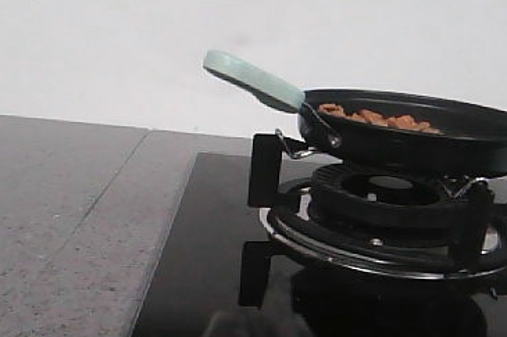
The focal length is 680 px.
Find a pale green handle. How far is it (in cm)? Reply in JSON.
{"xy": [253, 78], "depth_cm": 36.3}
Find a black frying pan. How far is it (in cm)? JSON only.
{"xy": [424, 136], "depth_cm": 37.5}
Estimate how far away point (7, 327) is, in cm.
31.9
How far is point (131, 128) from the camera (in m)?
0.732
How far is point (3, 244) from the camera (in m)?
0.409
